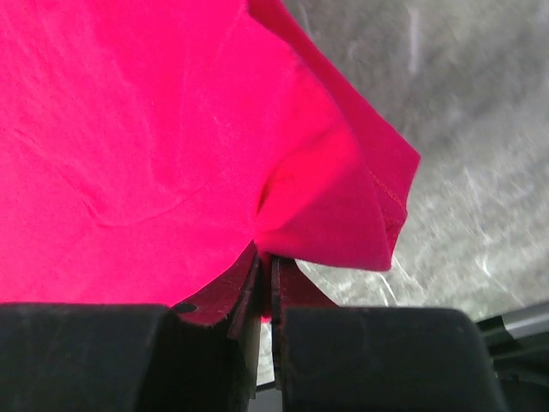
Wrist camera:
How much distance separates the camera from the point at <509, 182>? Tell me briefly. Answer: About 0.154 m.
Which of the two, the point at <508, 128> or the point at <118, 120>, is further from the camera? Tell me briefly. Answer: I'd go with the point at <118, 120>.
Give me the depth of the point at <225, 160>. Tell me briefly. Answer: Its depth is about 0.193 m.
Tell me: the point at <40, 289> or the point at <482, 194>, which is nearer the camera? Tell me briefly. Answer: The point at <482, 194> is closer.
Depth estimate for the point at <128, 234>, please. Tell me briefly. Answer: I'd estimate 0.251 m.
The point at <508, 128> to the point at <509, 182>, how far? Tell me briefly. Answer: It's about 0.026 m.
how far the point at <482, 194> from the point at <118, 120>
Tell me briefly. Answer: Roughly 0.205 m in a straight line.
